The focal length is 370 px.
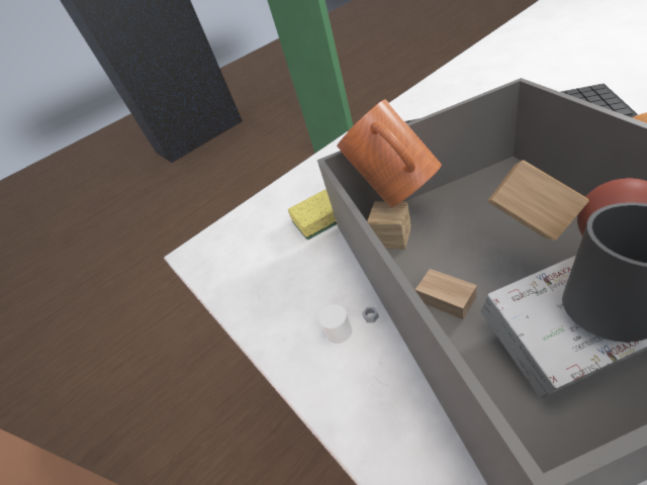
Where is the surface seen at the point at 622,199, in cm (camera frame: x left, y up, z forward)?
(-23.9, 3.4, 29.9)

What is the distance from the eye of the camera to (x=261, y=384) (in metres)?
1.228

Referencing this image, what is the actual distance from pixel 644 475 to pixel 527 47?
88.6 centimetres

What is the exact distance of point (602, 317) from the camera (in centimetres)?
28.0

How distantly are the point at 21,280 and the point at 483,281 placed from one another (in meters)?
2.510

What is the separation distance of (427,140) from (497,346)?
11.15 inches

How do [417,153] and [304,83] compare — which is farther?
[304,83]

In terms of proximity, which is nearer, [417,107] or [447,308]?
[447,308]

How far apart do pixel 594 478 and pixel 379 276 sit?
223 mm

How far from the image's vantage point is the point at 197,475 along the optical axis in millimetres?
1070

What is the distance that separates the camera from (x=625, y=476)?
0.230 meters

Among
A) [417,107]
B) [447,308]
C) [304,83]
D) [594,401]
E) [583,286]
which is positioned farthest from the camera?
[304,83]

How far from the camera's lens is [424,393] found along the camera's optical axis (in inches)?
14.01

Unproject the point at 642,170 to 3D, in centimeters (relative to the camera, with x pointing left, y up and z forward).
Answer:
(-32.9, 7.5, 38.6)

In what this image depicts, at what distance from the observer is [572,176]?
478mm

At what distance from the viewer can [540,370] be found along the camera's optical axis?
303 mm

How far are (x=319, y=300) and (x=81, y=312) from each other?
1718 millimetres

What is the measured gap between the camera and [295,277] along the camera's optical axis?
20.21 inches

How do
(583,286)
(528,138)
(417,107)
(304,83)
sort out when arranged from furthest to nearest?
(304,83) → (417,107) → (528,138) → (583,286)

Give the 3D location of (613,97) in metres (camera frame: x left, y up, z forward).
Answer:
(-0.462, 0.231, 0.596)

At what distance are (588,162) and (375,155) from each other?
257 mm

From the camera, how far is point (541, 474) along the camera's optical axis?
19.2cm

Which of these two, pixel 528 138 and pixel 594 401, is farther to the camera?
pixel 528 138
